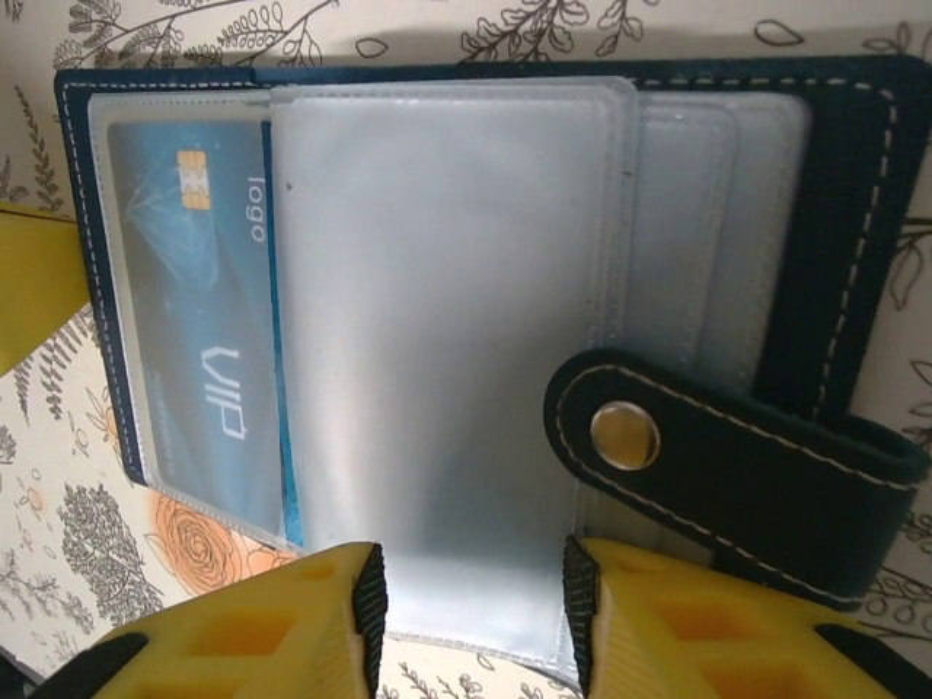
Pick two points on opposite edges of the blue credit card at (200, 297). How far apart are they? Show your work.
True span ~ 8.6 cm
Edges: (187, 122), (217, 509)
Span in pixels = sqrt((217 - 187)**2 + (509 - 122)**2) = 388 px
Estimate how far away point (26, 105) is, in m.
0.148
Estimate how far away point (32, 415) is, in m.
0.194
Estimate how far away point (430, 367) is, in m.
0.090
